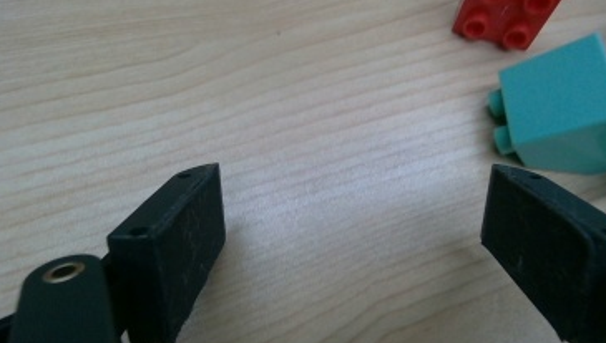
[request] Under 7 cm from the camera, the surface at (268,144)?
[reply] no
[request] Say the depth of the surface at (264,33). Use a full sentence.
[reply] The range from the camera to the surface at (264,33) is 14.8 cm.
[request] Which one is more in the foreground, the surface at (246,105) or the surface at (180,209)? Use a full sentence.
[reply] Between the surface at (246,105) and the surface at (180,209), the one that comes first in depth is the surface at (180,209).
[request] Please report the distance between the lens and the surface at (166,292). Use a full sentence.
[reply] Relative to the camera, the surface at (166,292) sits at a depth of 6.5 cm.
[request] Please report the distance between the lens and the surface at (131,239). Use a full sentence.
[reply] The picture puts the surface at (131,239) at a depth of 6.2 cm.
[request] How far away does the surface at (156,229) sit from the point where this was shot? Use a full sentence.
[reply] Measured from the camera, the surface at (156,229) is 6.3 cm away.
